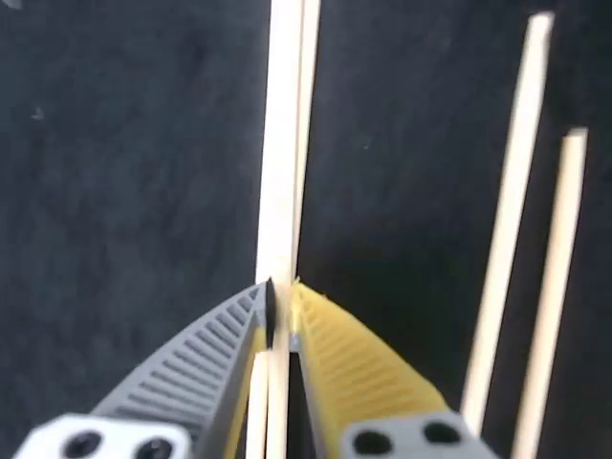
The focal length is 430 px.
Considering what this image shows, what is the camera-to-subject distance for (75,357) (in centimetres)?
16.1

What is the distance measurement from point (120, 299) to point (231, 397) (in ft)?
0.25

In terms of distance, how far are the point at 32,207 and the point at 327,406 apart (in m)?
0.12

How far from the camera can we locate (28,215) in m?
0.15

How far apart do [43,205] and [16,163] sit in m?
0.02

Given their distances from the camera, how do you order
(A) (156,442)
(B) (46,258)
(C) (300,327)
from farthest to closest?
1. (B) (46,258)
2. (C) (300,327)
3. (A) (156,442)

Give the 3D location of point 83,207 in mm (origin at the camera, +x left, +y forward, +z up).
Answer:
(72, 147, 6)

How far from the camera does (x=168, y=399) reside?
0.286 feet

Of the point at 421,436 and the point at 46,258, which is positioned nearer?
the point at 421,436

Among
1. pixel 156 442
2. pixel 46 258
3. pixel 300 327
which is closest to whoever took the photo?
pixel 156 442

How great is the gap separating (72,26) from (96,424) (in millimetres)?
117

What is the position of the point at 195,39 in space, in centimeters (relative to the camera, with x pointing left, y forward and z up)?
(3.1, 13.6, 5.7)

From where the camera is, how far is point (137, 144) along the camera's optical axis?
14.2 cm

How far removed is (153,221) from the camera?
0.487ft

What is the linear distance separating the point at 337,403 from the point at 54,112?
12.3 cm

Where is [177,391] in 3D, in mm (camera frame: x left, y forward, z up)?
(24, 89, -34)

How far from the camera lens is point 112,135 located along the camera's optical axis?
142mm

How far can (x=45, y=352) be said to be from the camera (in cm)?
16.0

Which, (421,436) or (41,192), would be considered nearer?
(421,436)

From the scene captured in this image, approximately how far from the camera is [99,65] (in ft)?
0.45

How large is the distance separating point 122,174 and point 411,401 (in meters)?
0.11

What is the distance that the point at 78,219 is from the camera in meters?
0.15

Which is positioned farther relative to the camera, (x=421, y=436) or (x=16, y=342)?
(x=16, y=342)
